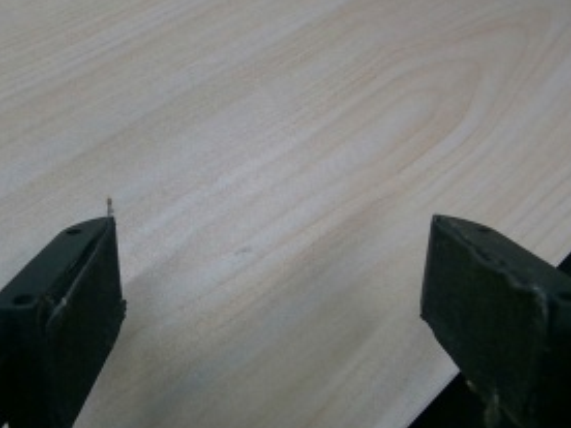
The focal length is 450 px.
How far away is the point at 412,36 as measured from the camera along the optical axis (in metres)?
0.164

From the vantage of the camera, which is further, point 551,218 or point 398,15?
point 398,15

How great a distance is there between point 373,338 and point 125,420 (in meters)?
0.063

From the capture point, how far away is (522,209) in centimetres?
14.2

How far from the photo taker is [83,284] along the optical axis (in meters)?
0.071

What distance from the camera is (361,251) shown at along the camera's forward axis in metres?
0.127

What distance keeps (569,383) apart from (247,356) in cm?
6.6

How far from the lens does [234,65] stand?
0.145 meters

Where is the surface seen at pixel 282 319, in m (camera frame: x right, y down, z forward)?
(-0.001, 0.027, 0.115)

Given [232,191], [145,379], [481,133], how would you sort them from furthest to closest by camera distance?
[481,133]
[232,191]
[145,379]

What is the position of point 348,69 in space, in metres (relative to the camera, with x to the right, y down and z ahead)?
(0.021, -0.048, 0.152)

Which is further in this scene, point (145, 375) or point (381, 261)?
point (381, 261)

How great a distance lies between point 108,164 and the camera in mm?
123

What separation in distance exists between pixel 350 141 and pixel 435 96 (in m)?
0.037

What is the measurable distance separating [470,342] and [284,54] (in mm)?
107

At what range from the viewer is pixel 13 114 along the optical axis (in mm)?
124

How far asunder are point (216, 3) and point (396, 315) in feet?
0.388

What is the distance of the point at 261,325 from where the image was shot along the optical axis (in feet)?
0.372

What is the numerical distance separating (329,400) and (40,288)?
0.074 metres

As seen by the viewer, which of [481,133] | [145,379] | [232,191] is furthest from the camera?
[481,133]

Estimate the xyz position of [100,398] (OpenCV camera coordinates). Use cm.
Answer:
(-4.3, 4.3, 9.9)

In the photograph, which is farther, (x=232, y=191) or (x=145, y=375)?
(x=232, y=191)

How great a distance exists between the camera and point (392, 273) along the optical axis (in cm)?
12.6
